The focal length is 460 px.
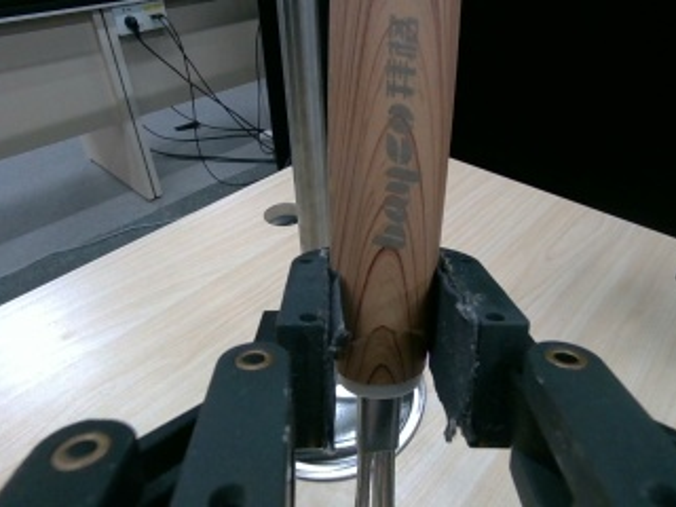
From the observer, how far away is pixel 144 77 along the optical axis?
1505 mm

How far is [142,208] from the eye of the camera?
1691 millimetres

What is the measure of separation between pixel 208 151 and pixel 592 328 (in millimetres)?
1930

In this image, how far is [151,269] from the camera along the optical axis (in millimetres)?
471

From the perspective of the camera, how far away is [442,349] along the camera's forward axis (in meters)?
0.10

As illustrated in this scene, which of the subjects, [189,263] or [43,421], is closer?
[43,421]

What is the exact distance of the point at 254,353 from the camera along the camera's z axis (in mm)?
75

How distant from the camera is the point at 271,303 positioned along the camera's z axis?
1.420 ft

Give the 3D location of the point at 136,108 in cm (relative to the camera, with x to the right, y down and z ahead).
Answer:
(-66.9, -48.1, 152.6)

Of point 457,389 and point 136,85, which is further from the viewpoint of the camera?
point 136,85

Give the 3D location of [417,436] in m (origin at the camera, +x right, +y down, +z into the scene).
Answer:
(0.057, 0.131, 0.328)

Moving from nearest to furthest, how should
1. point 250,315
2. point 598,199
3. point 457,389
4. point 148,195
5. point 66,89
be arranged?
1. point 457,389
2. point 250,315
3. point 598,199
4. point 66,89
5. point 148,195

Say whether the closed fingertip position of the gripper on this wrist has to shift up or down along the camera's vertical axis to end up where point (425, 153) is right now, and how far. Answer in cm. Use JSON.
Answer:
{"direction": "up", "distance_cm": 2.7}

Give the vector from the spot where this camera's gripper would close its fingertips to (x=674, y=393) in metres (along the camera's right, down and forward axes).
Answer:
(0.249, 0.101, 0.234)

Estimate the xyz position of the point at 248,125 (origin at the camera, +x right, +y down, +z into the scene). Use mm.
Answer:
(-431, -614, 2208)

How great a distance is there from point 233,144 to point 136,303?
5.919ft

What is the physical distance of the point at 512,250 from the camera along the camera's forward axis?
1.576ft

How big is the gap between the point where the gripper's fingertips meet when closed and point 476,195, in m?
0.49

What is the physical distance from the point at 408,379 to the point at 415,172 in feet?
0.15

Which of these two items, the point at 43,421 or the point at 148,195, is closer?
the point at 43,421

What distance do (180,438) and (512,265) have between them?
44.1cm

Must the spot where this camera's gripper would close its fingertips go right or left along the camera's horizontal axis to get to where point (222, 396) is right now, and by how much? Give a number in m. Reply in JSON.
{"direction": "left", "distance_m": 0.027}

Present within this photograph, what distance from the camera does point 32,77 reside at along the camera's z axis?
4.231 ft

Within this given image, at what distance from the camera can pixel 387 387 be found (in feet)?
0.34

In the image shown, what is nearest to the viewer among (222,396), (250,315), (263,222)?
(222,396)

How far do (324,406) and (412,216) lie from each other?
4.0 cm
